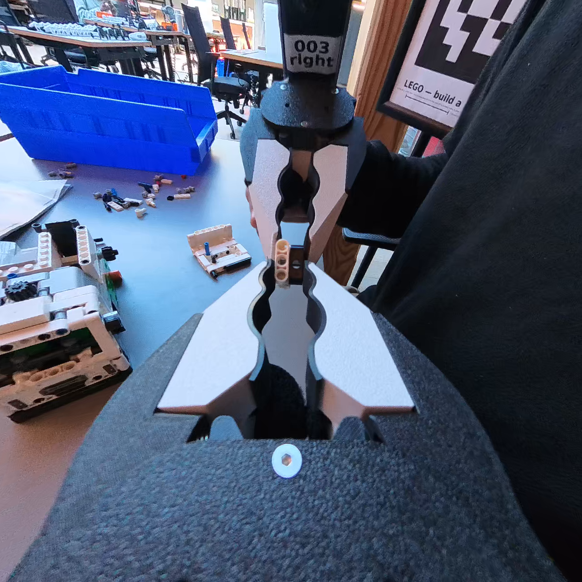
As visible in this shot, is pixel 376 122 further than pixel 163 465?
Yes

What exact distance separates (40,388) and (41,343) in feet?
0.093

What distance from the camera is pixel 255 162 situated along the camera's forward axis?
0.175m

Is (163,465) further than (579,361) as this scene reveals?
No

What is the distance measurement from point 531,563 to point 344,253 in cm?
100.9

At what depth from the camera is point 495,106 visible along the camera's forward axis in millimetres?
185

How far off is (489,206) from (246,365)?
0.213m

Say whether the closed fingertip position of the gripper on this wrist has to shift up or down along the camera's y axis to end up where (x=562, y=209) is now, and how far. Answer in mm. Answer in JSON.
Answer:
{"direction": "up", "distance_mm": 33}

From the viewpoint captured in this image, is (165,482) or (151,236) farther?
(151,236)

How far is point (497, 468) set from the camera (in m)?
0.052

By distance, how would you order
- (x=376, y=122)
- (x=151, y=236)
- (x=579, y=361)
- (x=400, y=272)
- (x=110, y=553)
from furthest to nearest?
(x=376, y=122)
(x=151, y=236)
(x=400, y=272)
(x=579, y=361)
(x=110, y=553)

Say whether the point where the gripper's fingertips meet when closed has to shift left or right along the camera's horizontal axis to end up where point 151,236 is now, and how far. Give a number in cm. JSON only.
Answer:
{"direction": "left", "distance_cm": 17.9}

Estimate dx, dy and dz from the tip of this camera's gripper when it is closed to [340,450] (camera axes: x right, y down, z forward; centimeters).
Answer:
(1.0, 4.8, -10.1)

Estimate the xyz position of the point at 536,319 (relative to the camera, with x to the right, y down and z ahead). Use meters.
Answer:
(0.145, 0.017, 0.144)

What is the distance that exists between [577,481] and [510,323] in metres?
0.081

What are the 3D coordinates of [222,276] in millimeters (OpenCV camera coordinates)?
(-79, -16, 280)

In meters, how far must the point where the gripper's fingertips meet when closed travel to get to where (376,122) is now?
0.745

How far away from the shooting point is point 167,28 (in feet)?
11.262

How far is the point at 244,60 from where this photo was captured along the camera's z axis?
2.172 m

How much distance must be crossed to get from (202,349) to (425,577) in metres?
0.070

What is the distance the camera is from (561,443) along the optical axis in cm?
12.6

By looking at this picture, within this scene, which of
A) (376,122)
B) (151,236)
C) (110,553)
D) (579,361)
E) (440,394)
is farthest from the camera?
(376,122)

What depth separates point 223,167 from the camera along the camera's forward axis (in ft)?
1.608

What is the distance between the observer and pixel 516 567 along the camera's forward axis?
38 millimetres

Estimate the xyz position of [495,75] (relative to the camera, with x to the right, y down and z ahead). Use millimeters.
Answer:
(177, -187, 212)

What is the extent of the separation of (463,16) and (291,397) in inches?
25.82

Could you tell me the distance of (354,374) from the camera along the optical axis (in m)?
0.072
